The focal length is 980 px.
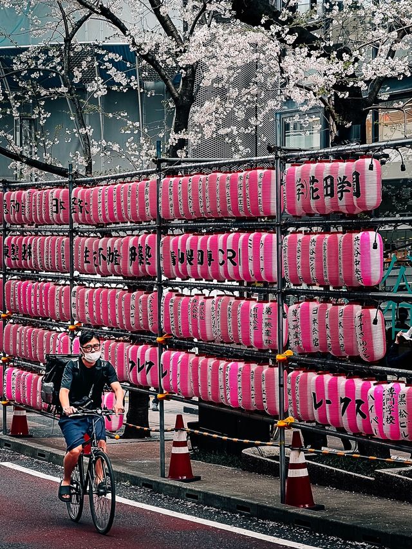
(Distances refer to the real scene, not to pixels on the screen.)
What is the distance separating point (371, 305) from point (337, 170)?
4.73ft

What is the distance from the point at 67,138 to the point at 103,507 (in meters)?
25.6

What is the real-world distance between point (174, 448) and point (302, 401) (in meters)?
2.39

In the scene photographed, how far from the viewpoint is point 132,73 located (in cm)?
3484

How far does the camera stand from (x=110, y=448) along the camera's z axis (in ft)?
50.4

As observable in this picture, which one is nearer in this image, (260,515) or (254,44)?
(260,515)

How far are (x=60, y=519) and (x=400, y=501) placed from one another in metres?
3.79

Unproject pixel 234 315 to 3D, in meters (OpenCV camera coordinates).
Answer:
(0.34, 0.49, 11.70)

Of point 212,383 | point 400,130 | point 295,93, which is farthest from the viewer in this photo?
point 400,130

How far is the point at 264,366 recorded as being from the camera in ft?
37.3

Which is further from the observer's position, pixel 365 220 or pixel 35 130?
pixel 35 130

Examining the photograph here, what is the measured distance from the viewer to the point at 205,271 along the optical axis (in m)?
12.2

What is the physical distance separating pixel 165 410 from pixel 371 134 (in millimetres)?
7598

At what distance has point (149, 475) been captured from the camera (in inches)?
499

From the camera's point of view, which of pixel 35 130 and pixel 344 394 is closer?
pixel 344 394

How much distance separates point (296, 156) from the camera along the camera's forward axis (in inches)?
422

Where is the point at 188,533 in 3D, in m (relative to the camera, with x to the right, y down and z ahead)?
(-0.18, 2.62, 9.90)

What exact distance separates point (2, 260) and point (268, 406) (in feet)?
25.6

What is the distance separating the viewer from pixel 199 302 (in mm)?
12328

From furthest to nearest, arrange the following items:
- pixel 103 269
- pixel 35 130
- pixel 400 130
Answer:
1. pixel 35 130
2. pixel 400 130
3. pixel 103 269

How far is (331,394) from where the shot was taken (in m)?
10.3

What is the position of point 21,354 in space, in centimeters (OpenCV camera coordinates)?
(-314, 136, 1672)

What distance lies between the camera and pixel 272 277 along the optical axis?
11.1m
